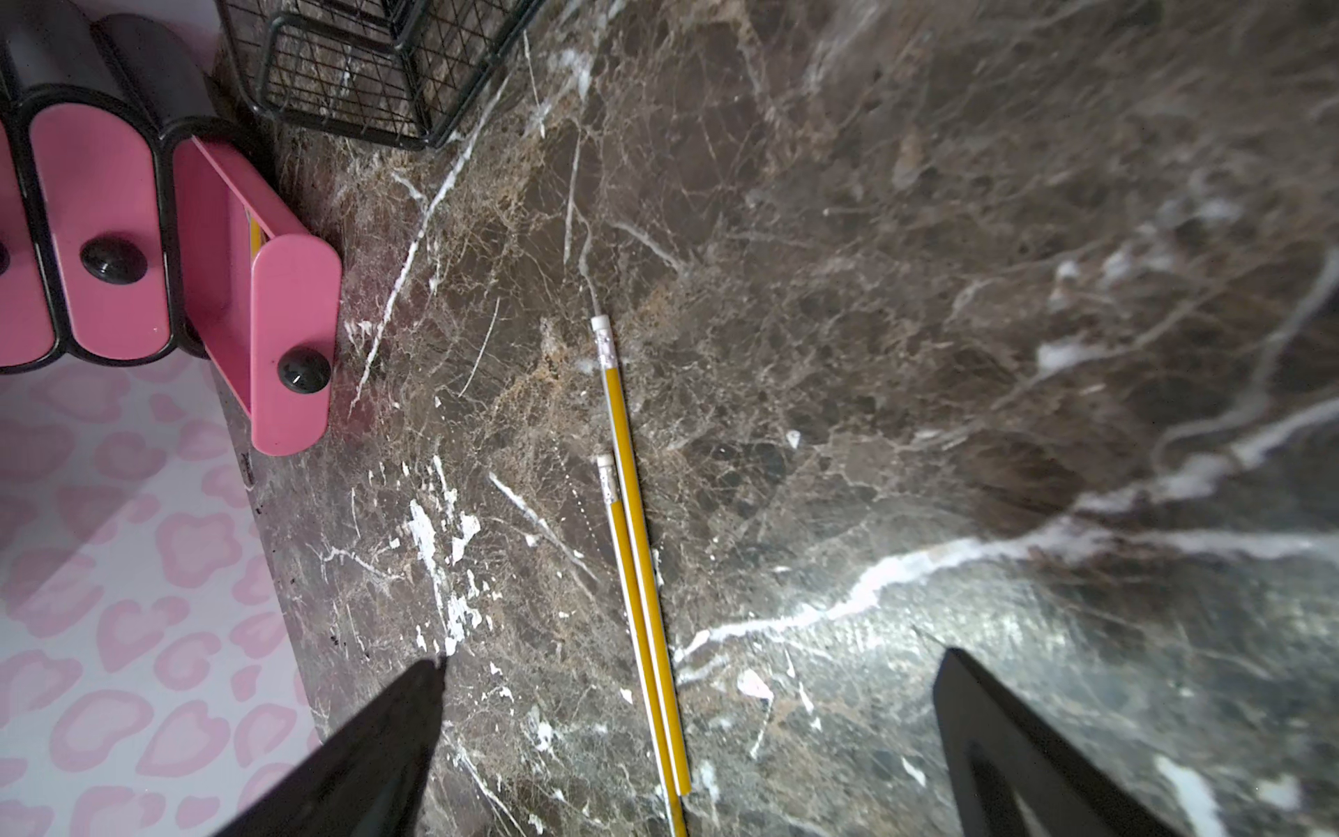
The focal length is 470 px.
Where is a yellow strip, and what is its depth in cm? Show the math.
Pixel: (662, 669)
Edges: (609, 369), (684, 794)
Size in pixels = √((684 - 609)² + (794 - 369)²) = 432 px
Actual size ≈ 17.1 cm
Depth = focal length × actual size / size in pixels = 470 × 17.1 / 432 = 18.6 cm
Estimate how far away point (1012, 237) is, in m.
0.108
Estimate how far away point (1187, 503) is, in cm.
9.8
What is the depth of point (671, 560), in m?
0.189
